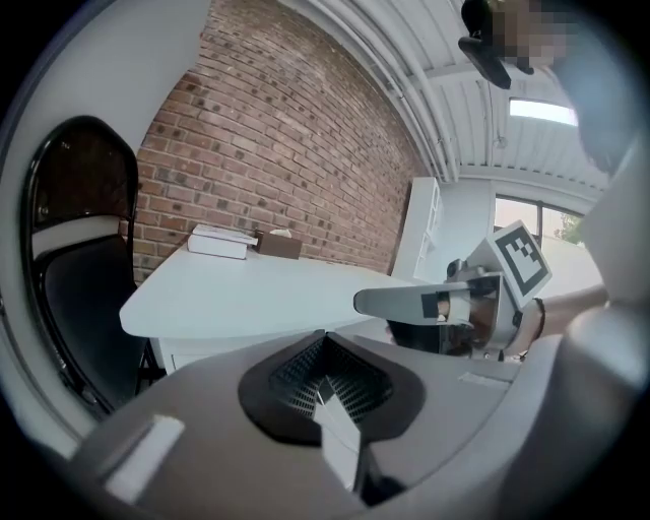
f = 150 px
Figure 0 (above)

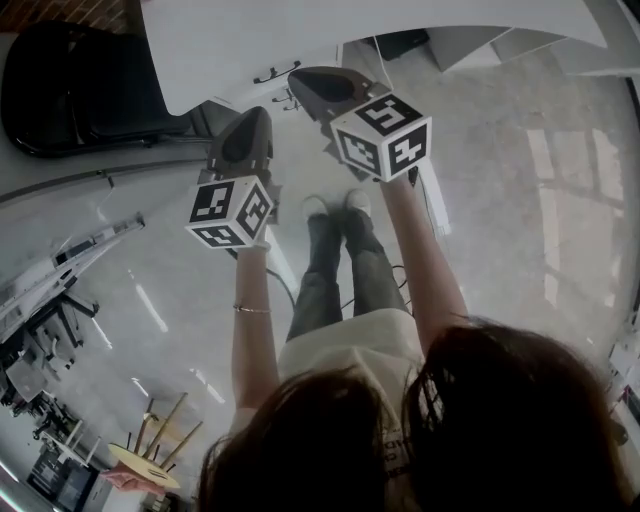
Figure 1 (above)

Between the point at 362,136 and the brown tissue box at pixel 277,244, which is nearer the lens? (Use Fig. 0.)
the brown tissue box at pixel 277,244
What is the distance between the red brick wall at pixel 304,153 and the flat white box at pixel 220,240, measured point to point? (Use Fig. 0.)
roughly 68.5 cm
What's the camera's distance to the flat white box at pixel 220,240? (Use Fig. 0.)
roughly 38.4 cm
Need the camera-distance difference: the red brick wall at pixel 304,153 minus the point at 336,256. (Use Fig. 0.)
roughly -35.6 cm
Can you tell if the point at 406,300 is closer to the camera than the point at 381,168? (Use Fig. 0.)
yes
